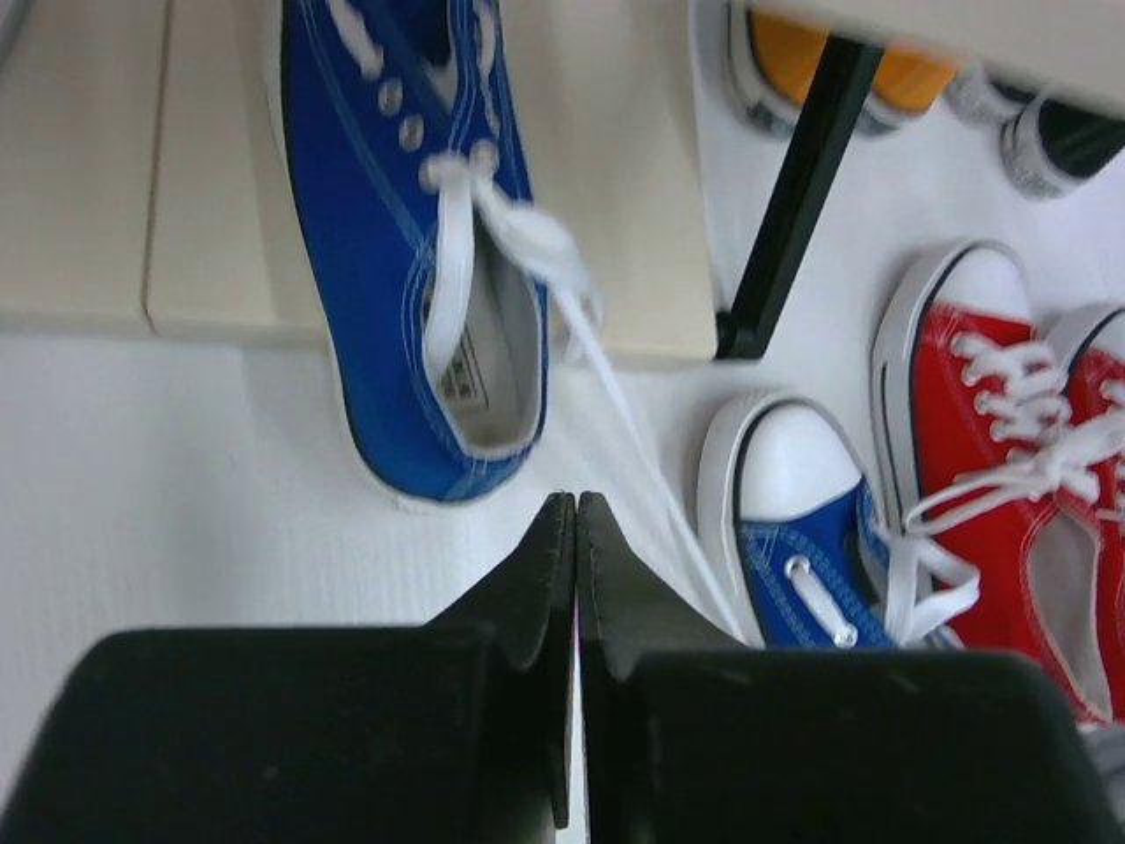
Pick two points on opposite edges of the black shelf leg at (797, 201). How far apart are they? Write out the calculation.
True size ≈ 2.3 cm
Edges: (773, 191), (820, 210)
Apparent size = √((820 − 773)² + (210 − 191)²) = 51 px
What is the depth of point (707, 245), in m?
0.36
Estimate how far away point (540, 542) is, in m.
0.11
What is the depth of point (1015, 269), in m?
0.38
